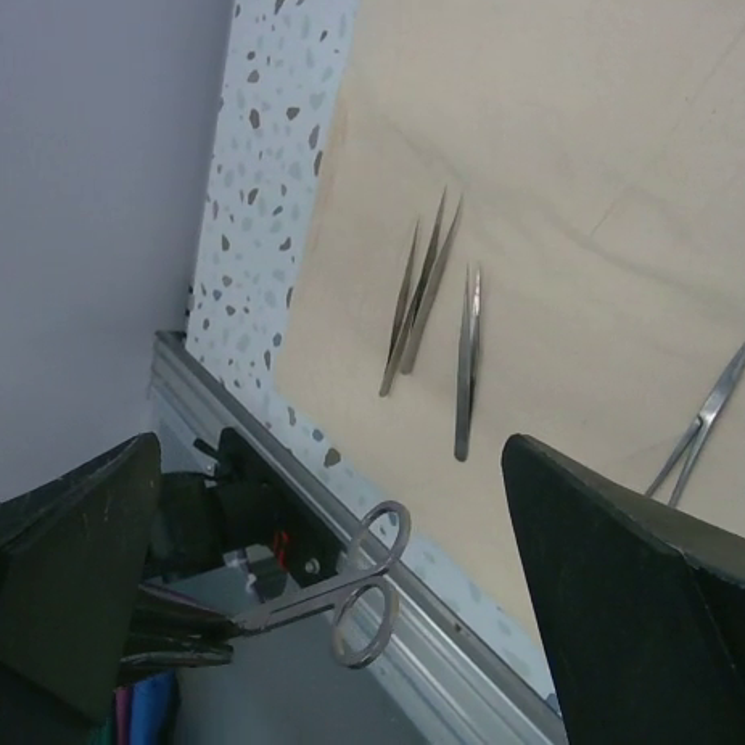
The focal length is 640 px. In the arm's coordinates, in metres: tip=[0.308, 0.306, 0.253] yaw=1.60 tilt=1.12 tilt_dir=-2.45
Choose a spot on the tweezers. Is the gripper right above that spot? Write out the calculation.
Tweezers: pixel (473, 282)
Going straight down, the gripper lands at: (729, 382)
Gap right in the picture ~ -0.152 m
Gap up in the picture ~ 0.051 m
Picture right, in the arm's axes = (cos(yaw), sin(yaw)) = (cos(1.60), sin(1.60)) = (-0.029, 1.000)
Picture up, in the arm's axes = (-sin(yaw), cos(yaw)) = (-1.000, -0.029)
Move = gap right * picture right + gap up * picture up = -0.152 * (-0.029, 1.000) + 0.051 * (-1.000, -0.029) = (-0.047, -0.153) m
Target = tip + move = (0.308, 0.306) + (-0.047, -0.153) = (0.261, 0.153) m
Distance to move = sqrt((-0.047)**2 + (-0.153)**2) = 0.160 m
Lined up (within 0.02 m)? 0.160 >= 0.02, so no
